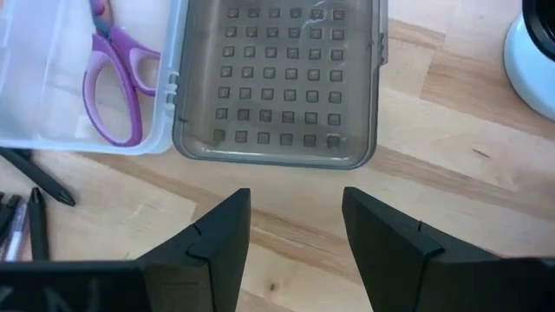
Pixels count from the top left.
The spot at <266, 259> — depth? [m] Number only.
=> 0.20
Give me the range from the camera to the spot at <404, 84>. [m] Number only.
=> 0.22
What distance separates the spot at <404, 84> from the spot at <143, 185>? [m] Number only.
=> 0.22
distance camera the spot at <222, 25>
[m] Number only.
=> 0.23
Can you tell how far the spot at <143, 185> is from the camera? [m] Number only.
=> 0.22
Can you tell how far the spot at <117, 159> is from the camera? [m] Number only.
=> 0.22
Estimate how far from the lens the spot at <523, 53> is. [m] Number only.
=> 0.21
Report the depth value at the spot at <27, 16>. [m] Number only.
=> 0.22
